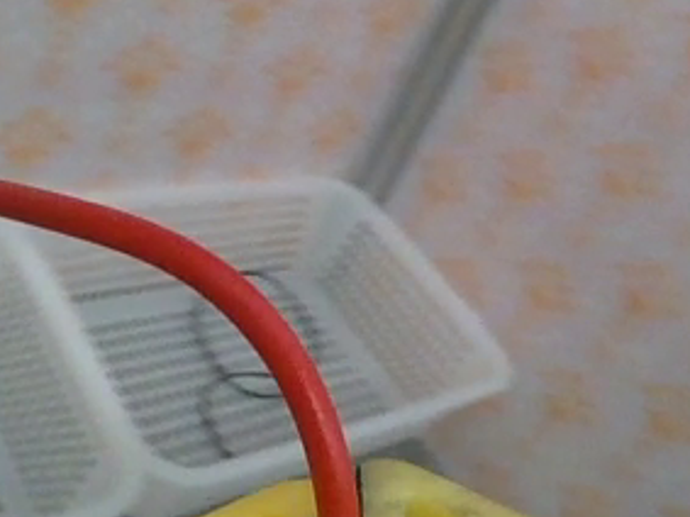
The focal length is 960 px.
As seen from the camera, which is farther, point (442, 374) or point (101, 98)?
point (442, 374)

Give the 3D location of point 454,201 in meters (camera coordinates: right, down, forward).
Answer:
(0.100, -0.053, 0.872)

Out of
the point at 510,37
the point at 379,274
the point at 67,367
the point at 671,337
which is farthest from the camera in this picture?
the point at 379,274

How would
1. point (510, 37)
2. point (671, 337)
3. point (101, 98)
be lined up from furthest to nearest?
point (510, 37)
point (671, 337)
point (101, 98)

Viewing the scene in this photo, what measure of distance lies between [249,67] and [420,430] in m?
0.320

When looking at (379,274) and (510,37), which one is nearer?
(510,37)

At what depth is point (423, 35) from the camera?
0.833 m

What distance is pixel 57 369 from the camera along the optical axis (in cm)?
61.2

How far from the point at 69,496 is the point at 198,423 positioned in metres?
0.163

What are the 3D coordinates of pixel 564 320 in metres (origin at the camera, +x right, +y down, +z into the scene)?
(0.181, 0.050, 0.801)

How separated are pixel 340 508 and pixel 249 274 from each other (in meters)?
0.809

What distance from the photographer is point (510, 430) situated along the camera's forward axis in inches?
33.72

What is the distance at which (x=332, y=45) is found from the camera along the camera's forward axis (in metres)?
0.783

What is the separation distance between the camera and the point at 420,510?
0.278 feet

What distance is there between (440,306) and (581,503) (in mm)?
198

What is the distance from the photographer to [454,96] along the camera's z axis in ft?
2.807

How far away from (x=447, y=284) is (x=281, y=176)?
7.13 inches

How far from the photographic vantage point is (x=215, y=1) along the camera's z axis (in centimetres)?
68.0

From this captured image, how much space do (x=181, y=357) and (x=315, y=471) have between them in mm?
723

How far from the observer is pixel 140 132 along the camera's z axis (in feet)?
2.392

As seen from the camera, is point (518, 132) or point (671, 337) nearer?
point (671, 337)

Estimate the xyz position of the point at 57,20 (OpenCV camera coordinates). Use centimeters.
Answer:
(-18.8, -15.6, 61.5)

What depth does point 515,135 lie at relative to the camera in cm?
81.4
